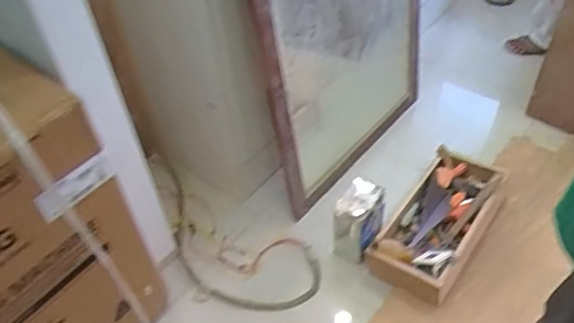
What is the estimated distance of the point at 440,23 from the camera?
267.3 cm

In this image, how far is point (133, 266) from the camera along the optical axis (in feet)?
4.625

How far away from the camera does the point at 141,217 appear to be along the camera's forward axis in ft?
5.770

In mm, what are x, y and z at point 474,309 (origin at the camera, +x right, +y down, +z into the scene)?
(537, 423, 1581)

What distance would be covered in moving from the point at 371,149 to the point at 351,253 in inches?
20.94

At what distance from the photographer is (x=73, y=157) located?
1132 mm

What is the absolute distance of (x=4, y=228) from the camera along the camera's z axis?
1059mm

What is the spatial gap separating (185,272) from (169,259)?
6.7 cm

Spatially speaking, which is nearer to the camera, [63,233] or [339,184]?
[63,233]

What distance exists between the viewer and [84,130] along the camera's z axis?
1146 millimetres

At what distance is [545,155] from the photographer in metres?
2.041

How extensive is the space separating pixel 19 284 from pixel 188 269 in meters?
0.640

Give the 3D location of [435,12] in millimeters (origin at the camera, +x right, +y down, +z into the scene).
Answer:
(714, -715, 2658)

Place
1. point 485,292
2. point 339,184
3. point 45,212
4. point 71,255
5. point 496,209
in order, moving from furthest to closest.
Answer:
point 339,184
point 496,209
point 485,292
point 71,255
point 45,212

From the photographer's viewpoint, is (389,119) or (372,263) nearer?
(372,263)

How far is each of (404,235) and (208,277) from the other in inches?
24.88

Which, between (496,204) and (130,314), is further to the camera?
(496,204)

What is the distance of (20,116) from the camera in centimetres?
105.8

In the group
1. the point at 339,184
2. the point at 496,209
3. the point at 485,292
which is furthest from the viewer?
the point at 339,184

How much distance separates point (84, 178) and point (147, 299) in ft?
1.661

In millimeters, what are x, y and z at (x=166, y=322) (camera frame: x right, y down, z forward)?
(-357, 477, 1640)

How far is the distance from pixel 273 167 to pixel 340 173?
259 mm

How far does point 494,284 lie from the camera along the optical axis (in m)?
1.656
